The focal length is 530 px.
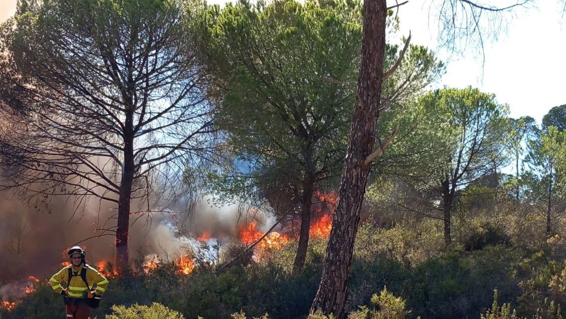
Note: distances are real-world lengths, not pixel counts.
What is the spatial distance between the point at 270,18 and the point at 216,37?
166 cm

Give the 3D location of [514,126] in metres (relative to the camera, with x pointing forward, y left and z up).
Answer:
(18.60, -8.23, 1.19)

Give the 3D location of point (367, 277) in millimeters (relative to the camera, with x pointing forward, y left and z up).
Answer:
(10462, -1681, -2347)

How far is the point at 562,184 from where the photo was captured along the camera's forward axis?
17939mm

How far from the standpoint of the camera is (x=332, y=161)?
12832 mm

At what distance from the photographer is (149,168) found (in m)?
16.6

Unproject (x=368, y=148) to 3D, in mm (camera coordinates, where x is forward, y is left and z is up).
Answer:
(6992, -1136, 140)

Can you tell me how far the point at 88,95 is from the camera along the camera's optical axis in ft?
51.7

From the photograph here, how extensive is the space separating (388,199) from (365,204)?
0.98 metres

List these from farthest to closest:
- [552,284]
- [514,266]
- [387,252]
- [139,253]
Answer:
[139,253], [387,252], [514,266], [552,284]

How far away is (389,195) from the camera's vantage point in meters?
17.3

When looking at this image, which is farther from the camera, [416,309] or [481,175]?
[481,175]

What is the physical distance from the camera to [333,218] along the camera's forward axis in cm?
728

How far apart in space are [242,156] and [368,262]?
397 centimetres

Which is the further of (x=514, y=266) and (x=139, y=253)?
(x=139, y=253)

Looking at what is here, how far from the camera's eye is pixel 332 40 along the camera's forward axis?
1234 cm

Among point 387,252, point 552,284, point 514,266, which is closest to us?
point 552,284

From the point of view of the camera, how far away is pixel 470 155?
56.4ft

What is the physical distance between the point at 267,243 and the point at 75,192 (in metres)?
6.60

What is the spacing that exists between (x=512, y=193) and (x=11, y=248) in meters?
21.9

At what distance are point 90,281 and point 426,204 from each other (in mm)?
12068

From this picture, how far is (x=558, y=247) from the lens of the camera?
15435mm
